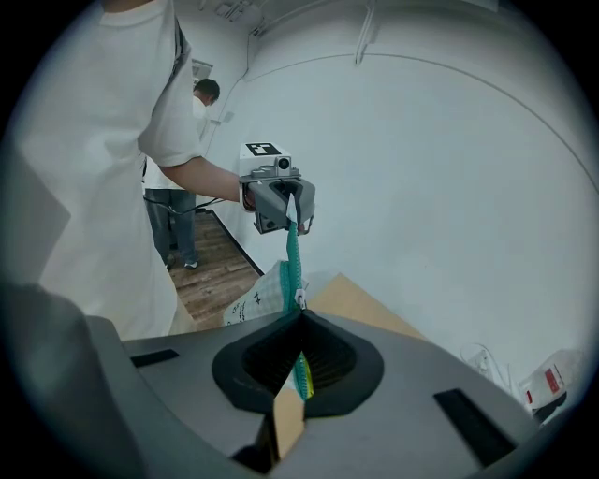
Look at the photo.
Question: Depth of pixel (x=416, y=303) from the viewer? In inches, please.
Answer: Roughly 24.6 inches from the viewpoint.

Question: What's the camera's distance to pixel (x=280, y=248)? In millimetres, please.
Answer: The camera is 1280 millimetres from pixel (x=280, y=248).

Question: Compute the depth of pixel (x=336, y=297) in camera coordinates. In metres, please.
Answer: 0.592 metres from the camera.

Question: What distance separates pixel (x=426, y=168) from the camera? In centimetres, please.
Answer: Pixel (x=426, y=168) sits about 51.2 centimetres away.

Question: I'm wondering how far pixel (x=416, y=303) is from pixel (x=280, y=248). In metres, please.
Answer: Estimated: 1.105 metres.

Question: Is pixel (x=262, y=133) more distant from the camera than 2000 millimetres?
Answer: no

